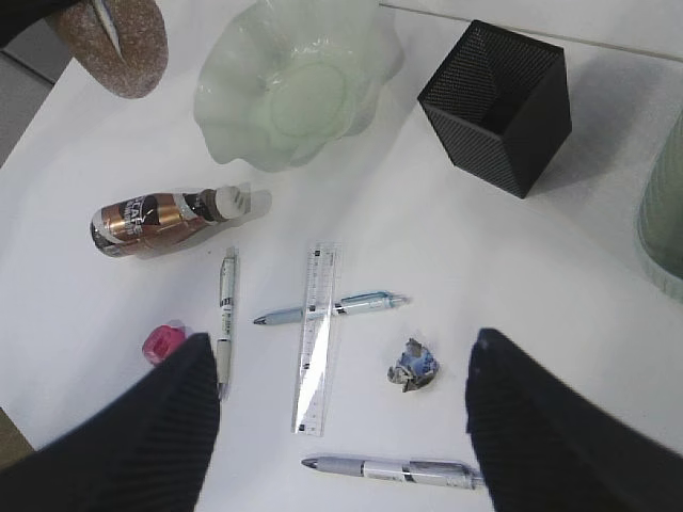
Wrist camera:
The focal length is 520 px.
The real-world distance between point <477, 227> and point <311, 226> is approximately 163 millimeters.
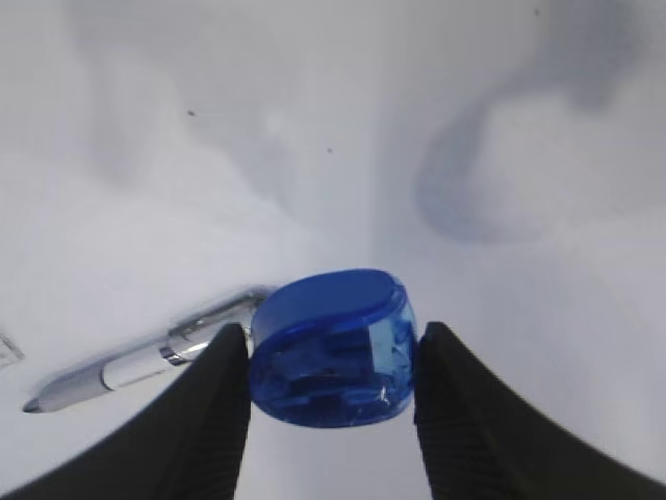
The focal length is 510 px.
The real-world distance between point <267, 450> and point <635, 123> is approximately 185 millimeters.
